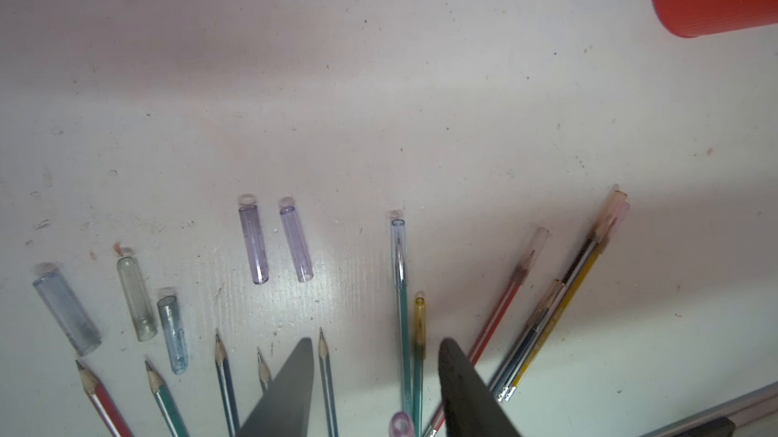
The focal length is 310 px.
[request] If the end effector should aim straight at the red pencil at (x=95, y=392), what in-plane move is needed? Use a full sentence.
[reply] To face the red pencil at (x=95, y=392) head-on, the hand should translate 6.6 in to the left and 3.9 in down.
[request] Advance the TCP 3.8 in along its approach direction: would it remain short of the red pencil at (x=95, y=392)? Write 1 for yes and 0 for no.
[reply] 0
